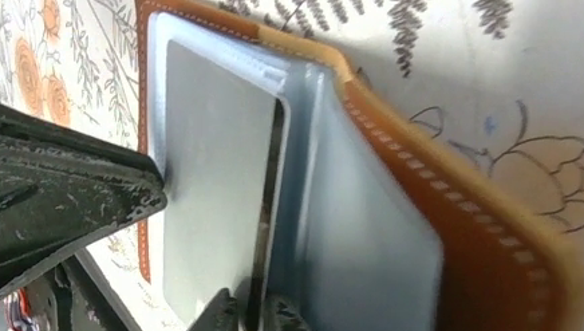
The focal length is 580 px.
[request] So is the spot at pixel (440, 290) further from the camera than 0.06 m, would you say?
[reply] yes
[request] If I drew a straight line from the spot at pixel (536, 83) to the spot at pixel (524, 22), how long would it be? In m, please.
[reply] 0.010 m
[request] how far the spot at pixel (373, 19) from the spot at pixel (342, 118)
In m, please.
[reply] 0.020 m
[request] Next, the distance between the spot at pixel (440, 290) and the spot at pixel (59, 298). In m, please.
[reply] 0.260 m
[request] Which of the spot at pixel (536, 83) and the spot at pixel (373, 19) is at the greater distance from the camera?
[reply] the spot at pixel (373, 19)
